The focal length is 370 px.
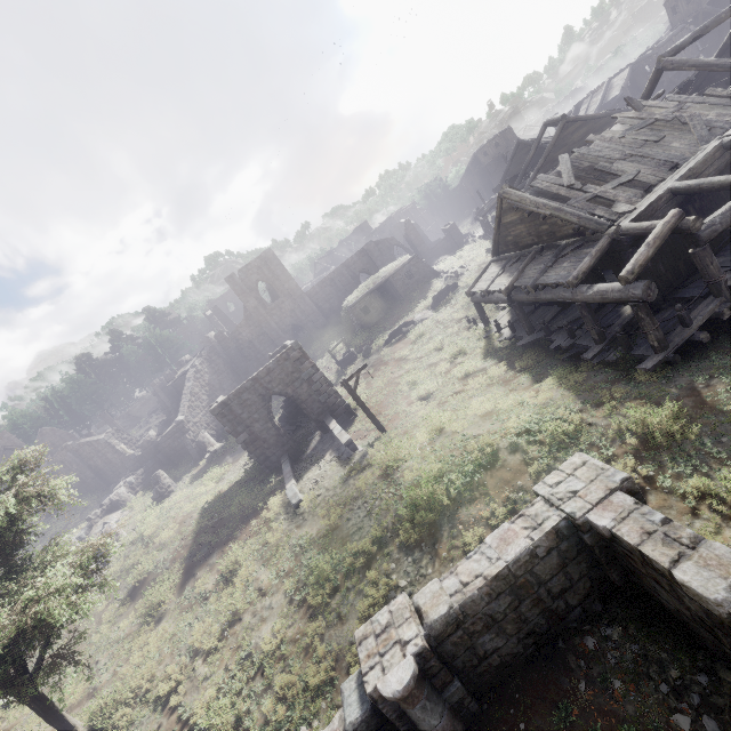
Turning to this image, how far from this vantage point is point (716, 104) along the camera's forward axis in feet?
46.1

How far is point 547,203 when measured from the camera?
1495 cm

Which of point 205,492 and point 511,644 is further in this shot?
point 205,492

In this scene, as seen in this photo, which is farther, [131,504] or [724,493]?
[131,504]

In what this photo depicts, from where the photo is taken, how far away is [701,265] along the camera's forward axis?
10.9m

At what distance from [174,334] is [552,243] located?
4523 cm

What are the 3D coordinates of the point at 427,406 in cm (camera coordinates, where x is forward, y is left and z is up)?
(1788, -304, -198)

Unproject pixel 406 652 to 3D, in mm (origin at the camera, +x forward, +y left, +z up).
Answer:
(6371, -707, -5007)

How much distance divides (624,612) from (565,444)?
15.3 ft

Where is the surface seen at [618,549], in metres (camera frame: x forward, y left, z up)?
(6.34, -4.39, -3.20)

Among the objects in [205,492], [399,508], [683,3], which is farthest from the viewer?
[683,3]

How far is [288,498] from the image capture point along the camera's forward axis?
15.6 m

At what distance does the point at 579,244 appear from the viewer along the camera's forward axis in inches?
550

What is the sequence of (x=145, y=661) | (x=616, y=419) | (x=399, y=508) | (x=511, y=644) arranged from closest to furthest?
1. (x=511, y=644)
2. (x=616, y=419)
3. (x=399, y=508)
4. (x=145, y=661)

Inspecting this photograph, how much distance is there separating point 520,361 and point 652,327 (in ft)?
19.8

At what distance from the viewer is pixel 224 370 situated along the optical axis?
3791 centimetres

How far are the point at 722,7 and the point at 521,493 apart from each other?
58.3 metres

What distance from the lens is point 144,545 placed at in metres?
20.2

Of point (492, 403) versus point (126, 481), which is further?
point (126, 481)

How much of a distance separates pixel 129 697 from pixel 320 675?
748 cm

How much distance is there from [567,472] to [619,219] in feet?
35.0

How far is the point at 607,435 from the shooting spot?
1012 cm

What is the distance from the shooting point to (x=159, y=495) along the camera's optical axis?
26.8 metres
